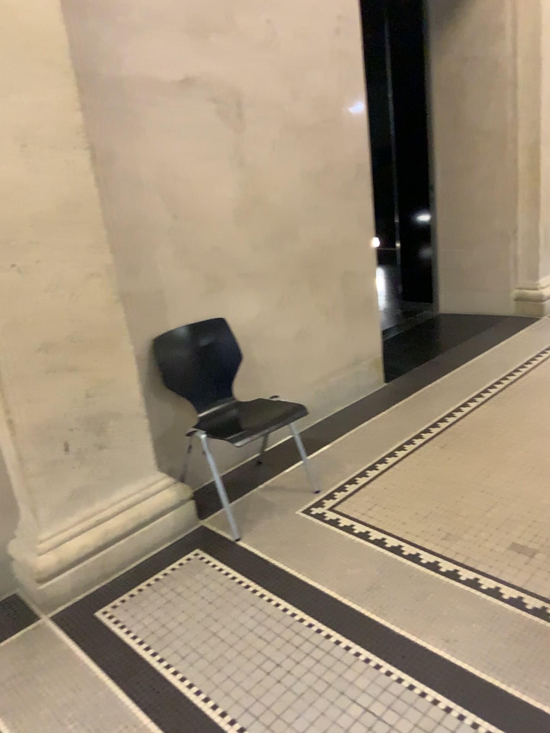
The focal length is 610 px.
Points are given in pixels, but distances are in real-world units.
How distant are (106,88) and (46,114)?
0.40m

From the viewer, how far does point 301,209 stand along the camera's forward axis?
10.7 feet

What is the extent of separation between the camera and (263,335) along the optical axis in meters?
3.23

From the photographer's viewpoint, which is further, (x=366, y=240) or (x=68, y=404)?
(x=366, y=240)

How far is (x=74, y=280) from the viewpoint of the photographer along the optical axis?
2244 millimetres

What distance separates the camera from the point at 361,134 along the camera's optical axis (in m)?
3.50

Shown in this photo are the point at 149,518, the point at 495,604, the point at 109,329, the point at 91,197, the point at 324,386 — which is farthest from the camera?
the point at 324,386

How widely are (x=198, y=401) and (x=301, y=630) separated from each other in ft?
3.87

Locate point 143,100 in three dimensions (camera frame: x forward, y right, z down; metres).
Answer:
(2.51, -0.55, -1.09)

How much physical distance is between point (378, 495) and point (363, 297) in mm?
1425

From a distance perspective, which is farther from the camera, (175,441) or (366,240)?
(366,240)

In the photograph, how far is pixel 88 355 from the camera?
2.33 metres

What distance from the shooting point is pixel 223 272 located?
2967 mm

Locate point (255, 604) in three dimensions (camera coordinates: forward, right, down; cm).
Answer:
(218, -8, 86)

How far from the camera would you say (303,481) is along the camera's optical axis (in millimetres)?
2957

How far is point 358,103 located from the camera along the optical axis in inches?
135

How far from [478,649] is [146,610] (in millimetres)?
1151

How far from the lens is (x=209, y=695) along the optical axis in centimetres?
181

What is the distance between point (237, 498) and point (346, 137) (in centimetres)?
207

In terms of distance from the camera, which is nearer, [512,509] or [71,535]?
[71,535]

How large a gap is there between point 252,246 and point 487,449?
5.10 feet

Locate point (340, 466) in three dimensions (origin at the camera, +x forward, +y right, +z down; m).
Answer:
(3.05, 0.32, 0.51)

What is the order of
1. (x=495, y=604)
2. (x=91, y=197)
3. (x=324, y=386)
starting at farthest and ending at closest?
1. (x=324, y=386)
2. (x=91, y=197)
3. (x=495, y=604)
